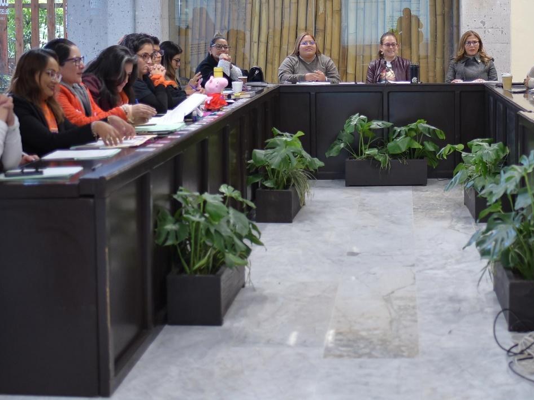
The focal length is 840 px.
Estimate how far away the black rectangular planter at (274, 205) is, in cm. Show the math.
Opposite edges: (255, 205), (301, 205)
True size ≈ 32.9 cm
Apparent size = 301 - 255 = 46 px
Distance = focal length · true size / apparent size = 840 · 32.9 / 46 = 600.8 cm
